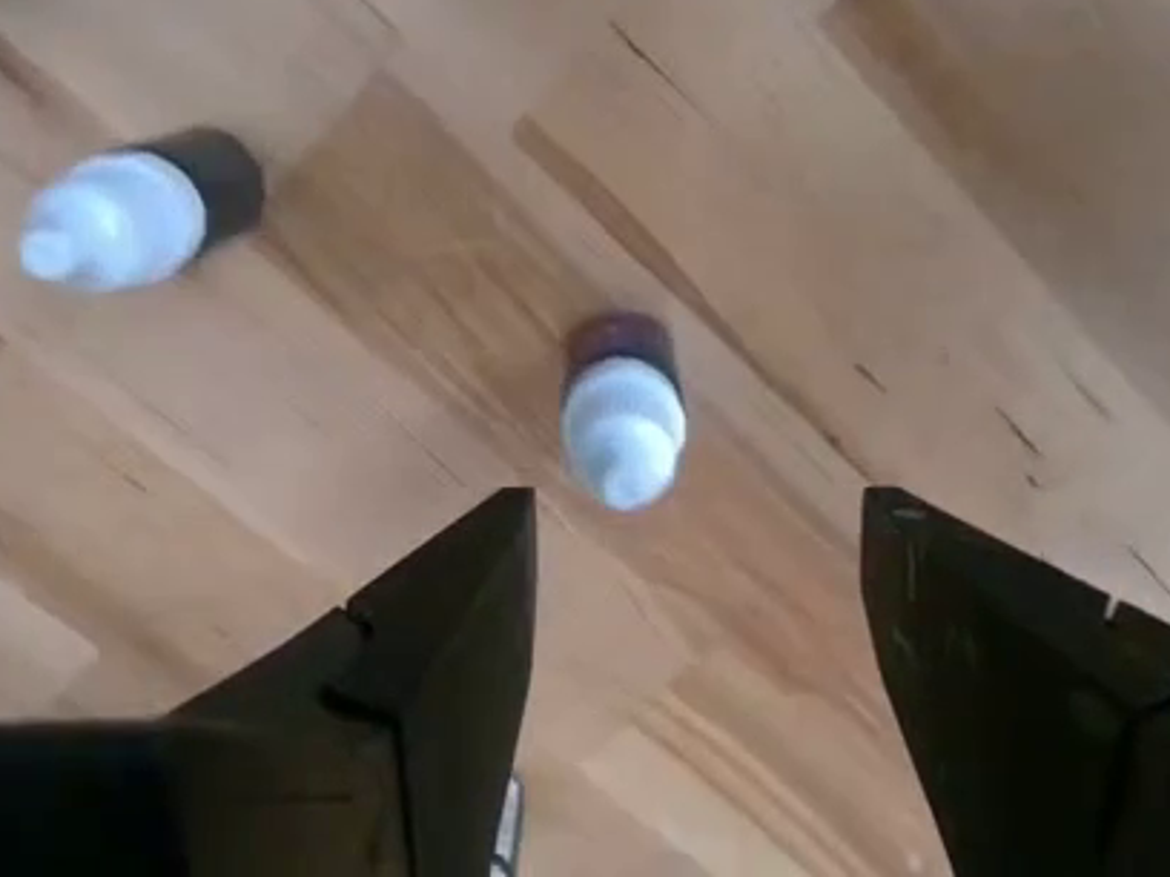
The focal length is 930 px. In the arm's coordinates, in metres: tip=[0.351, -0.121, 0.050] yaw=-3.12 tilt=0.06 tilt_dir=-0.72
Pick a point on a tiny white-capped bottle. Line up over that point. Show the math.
Tiny white-capped bottle: at (620, 414)
Going straight down, the gripper lands at: (696, 379)
Offset right in the image ~ -0.011 m
Offset up in the image ~ 0.007 m (measured parallel to the ground, though from here the point appears below the landing spot)
Image right, in the arm's axes = (cos(yaw), sin(yaw)) = (cos(-3.12), sin(-3.12)) = (-1.000, -0.022)
Image up, in the arm's axes = (-sin(yaw), cos(yaw)) = (0.022, -1.000)
Move = offset right * image right + offset up * image up = -0.011 * (-1.000, -0.022) + 0.007 * (0.022, -1.000) = (0.011, -0.007) m
Goal = tip + move = (0.351, -0.121) + (0.011, -0.007) = (0.362, -0.128) m
Distance to move = sqrt(0.011**2 + (-0.007)**2) = 0.013 m
Lined up already (within 0.02 m)? 0.013 < 0.02, so yes
